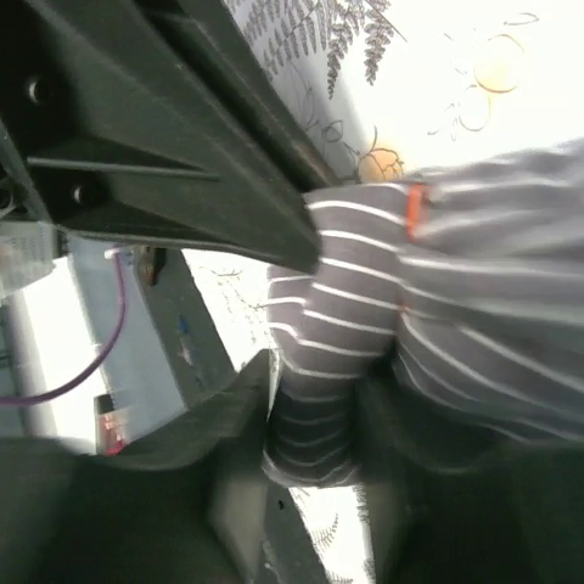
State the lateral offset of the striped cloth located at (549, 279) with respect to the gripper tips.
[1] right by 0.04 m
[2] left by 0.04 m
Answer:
1
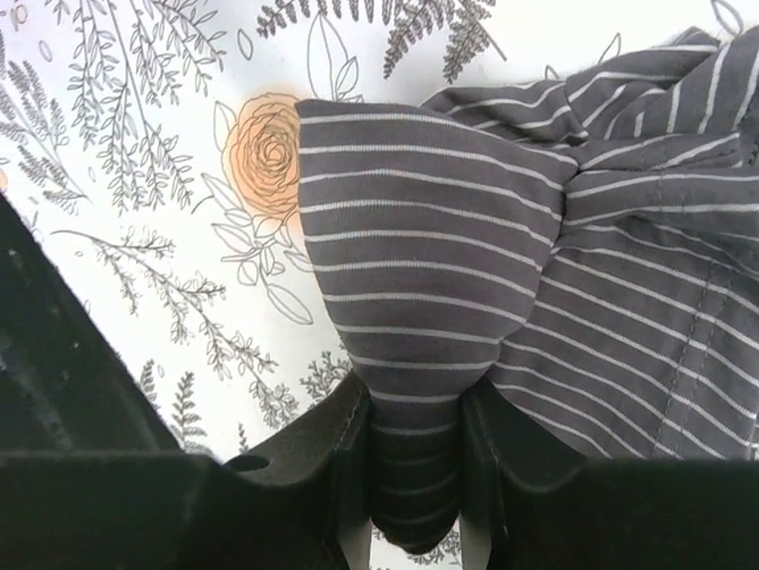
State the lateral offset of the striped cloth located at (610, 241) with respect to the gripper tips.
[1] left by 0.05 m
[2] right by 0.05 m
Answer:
2
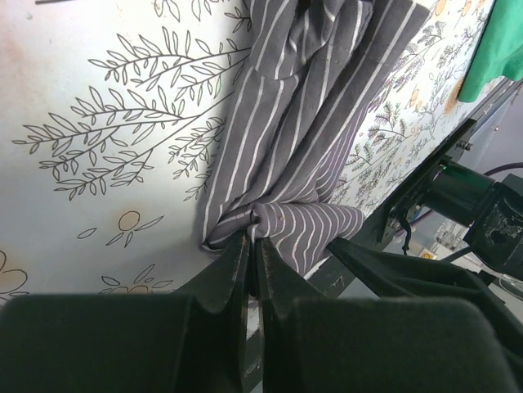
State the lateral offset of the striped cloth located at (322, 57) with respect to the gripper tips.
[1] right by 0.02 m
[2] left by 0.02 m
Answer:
1
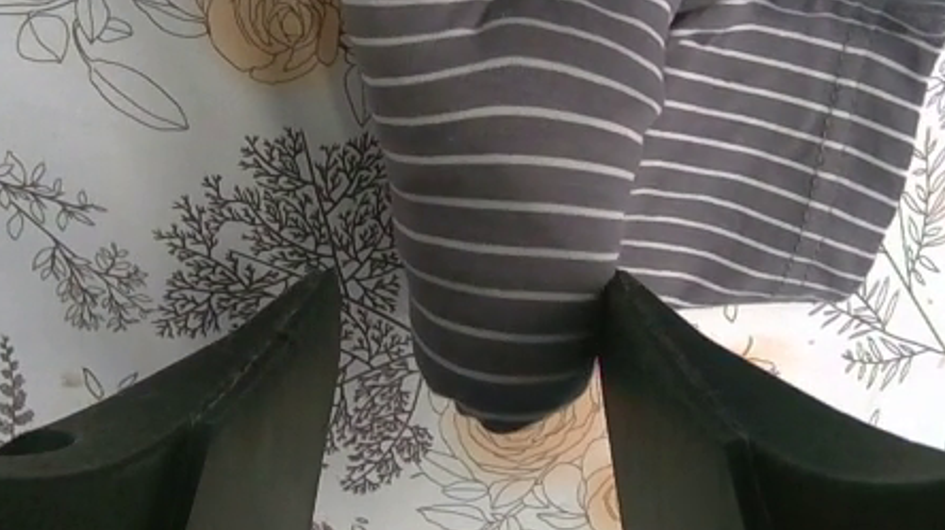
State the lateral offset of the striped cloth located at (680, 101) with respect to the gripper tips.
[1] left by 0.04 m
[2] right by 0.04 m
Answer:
2
